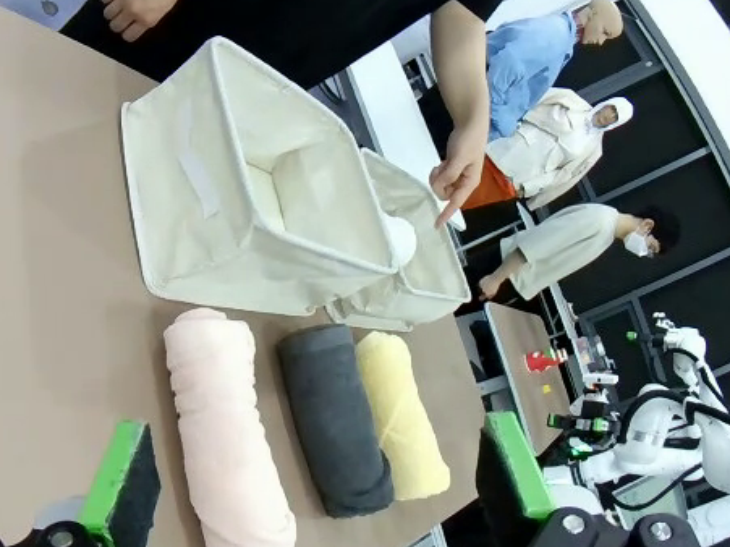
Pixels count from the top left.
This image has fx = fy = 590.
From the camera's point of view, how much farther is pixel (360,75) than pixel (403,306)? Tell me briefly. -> 0.661 m behind.
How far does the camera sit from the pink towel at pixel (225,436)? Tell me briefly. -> Depth: 0.430 m.
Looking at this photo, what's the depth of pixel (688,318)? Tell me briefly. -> About 3.803 m from the camera.
